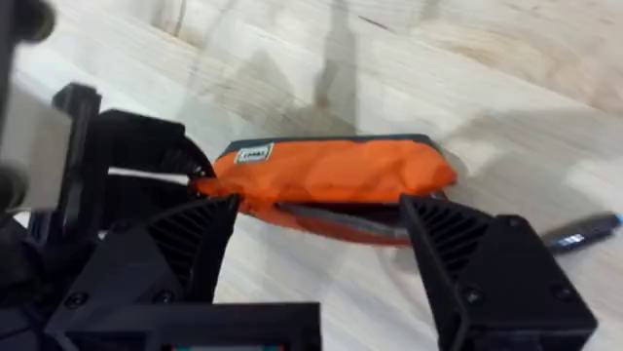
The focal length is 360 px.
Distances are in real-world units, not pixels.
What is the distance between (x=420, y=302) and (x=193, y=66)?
342 millimetres

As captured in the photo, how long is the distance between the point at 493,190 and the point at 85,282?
290mm

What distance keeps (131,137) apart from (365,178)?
166 mm

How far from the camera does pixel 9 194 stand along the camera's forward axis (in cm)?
15.2

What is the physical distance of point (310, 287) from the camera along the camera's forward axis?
374 mm

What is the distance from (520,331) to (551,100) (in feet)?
0.78

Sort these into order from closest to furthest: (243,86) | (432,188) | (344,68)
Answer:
(432,188) → (344,68) → (243,86)

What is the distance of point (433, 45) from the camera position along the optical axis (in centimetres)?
30.3

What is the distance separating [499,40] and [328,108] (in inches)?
6.07

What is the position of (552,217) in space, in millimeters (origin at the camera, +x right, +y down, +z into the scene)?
(190, 38, 285)

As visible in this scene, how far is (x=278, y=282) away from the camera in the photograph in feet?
1.27

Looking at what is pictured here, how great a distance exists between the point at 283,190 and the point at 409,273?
0.15m

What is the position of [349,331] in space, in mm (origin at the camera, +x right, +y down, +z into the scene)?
(35, 163, 362)

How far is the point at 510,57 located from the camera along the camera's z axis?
28.3 cm

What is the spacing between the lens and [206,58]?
392 mm

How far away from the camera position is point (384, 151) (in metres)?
0.28

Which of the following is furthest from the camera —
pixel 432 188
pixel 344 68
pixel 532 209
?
pixel 344 68

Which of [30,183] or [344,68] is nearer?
[30,183]

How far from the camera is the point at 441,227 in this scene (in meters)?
0.15

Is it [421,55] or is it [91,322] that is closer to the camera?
[91,322]

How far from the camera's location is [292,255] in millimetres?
378

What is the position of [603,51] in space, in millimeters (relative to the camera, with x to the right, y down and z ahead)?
(210, -87, 261)
